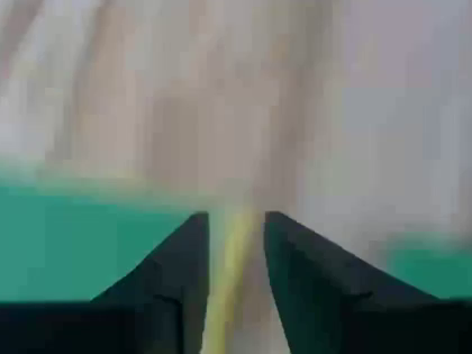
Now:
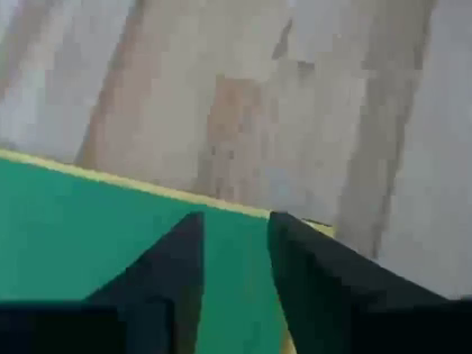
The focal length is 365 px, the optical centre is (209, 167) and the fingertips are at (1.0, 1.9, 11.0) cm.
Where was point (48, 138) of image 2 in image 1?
[25, 147]
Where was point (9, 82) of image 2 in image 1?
out of view
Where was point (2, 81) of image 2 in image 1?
out of view
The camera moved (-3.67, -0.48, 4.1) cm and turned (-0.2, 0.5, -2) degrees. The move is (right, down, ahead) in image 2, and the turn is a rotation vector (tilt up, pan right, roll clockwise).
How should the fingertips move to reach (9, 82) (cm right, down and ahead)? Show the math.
Same point in image 1: out of view, so can't triangulate
Estimated depth ≈ 22.2 cm
Right of the camera = (x − centre x) × depth / focal length = (9 − 209) × 22.2 / 365 = -12.2 cm
Down from the camera = (y − centre y) × depth / focal length = (82 − 167) × 22.2 / 365 = -5.2 cm
From the fingertips = (right, down, depth) − fingertips = (-12.2, -5.2, 22.2) − (1.0, 1.9, 11.0) = (-13.2, -7.1, 11.2) cm
Between the fingers? no
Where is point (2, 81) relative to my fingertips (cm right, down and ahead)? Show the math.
Same point in image 1: out of view, so can't triangulate
Estimated depth ≈ 22.4 cm
Right of the camera = (x − centre x) × depth / focal length = (2 − 209) × 22.4 / 365 = -12.7 cm
Down from the camera = (y − centre y) × depth / focal length = (81 − 167) × 22.4 / 365 = -5.3 cm
From the fingertips = (right, down, depth) − fingertips = (-12.7, -5.3, 22.4) − (1.0, 1.9, 11.0) = (-13.7, -7.2, 11.4) cm
Between the fingers? no
